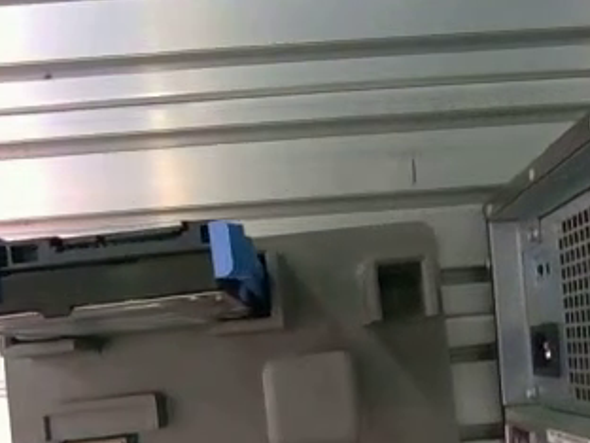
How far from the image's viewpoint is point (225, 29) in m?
0.40

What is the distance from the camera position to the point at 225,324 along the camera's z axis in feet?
1.16

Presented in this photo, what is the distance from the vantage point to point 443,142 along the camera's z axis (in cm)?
39.1

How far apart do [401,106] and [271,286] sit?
0.12 meters

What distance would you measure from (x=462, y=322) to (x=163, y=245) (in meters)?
0.20

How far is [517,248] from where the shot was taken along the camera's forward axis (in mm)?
367

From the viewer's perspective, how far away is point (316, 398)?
11.13 inches

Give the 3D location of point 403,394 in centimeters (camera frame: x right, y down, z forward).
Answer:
(5.4, 8.6, 36.2)

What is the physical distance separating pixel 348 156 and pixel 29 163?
0.534 ft

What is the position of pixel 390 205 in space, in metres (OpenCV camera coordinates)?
(0.049, -0.007, 0.386)

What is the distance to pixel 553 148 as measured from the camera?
27.0 centimetres

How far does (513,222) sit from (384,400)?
0.11 m

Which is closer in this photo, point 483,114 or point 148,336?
point 148,336

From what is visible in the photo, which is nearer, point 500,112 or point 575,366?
point 575,366

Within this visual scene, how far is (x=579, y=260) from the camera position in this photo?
0.29m

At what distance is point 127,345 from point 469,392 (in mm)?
172

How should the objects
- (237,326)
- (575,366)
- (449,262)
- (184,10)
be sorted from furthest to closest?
1. (184,10)
2. (449,262)
3. (237,326)
4. (575,366)

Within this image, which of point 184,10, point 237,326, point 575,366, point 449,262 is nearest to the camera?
point 575,366

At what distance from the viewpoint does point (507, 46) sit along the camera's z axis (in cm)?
39.9

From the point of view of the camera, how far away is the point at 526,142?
389mm

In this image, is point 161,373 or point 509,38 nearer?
point 161,373

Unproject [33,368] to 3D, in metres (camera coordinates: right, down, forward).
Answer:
(-0.128, 0.072, 0.367)

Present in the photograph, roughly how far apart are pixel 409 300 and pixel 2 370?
0.20m
